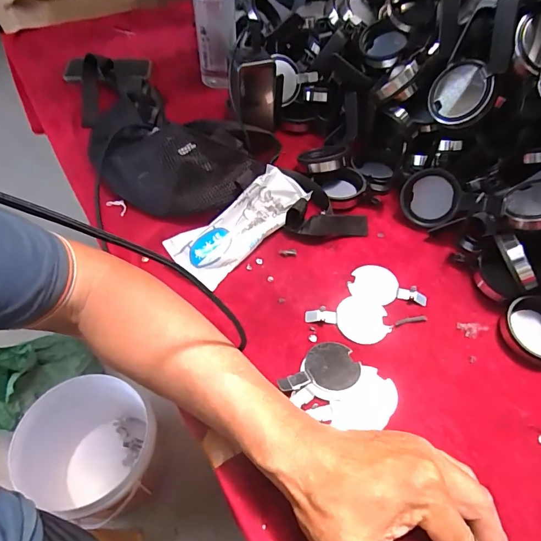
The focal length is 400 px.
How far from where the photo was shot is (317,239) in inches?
19.75

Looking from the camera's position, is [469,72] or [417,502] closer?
[417,502]

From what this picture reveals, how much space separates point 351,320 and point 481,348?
0.136 meters

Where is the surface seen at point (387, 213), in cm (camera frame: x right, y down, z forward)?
(16.0, -7.8, 54.8)

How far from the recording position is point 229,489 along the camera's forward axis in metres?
0.332

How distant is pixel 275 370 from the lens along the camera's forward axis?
396mm

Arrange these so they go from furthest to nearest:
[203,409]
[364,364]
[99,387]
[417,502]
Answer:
1. [99,387]
2. [364,364]
3. [203,409]
4. [417,502]

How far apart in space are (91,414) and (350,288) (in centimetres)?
80.1

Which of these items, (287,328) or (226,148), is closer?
(287,328)

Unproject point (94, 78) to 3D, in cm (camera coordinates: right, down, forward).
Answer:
(-30.0, -32.8, 70.3)

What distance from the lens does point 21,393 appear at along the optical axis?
1.079 metres

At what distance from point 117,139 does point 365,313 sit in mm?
399

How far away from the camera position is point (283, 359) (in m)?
0.404

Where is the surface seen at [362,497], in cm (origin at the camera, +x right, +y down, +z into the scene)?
(5.7, 13.9, 24.5)

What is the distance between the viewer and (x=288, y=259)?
19.22 inches

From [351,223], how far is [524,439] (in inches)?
11.40

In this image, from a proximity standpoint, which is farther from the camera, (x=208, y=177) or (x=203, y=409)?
(x=208, y=177)

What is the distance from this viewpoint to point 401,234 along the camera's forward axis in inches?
20.36

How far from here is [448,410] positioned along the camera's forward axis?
0.375 m

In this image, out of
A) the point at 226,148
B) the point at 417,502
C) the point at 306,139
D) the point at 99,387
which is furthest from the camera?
the point at 99,387

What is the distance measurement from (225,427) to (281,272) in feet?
0.711

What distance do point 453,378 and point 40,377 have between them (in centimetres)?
108.2

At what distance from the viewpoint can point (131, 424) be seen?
3.515 ft
